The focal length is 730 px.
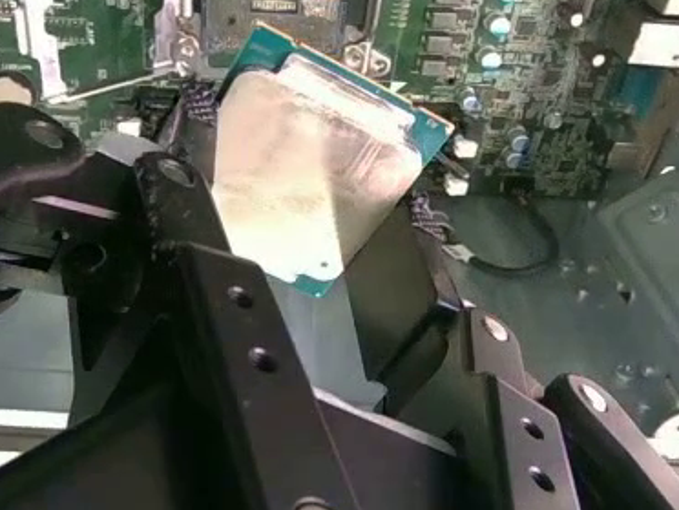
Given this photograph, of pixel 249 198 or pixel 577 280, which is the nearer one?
pixel 249 198

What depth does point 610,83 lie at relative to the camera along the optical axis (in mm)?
325

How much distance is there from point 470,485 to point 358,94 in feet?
0.251

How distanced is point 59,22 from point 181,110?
18.6cm

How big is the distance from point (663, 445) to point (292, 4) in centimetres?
20.5

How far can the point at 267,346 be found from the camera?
0.266 ft

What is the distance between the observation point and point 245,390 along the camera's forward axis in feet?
0.238

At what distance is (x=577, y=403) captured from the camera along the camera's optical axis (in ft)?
0.377

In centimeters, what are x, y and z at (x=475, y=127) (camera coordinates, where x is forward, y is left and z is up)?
(31.5, -5.7, 5.4)

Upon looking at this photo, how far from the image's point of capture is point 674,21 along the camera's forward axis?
283mm

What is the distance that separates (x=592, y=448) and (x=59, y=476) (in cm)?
7.8

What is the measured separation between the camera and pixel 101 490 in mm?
63

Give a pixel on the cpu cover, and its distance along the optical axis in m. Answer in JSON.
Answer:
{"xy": [99, 8], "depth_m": 0.283}

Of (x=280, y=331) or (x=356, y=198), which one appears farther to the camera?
(x=356, y=198)

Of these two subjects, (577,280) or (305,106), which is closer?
(305,106)

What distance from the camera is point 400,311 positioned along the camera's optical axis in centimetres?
13.7

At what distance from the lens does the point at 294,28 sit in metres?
0.293

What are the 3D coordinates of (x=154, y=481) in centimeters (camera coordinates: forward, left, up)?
(6.7, 1.7, -2.1)
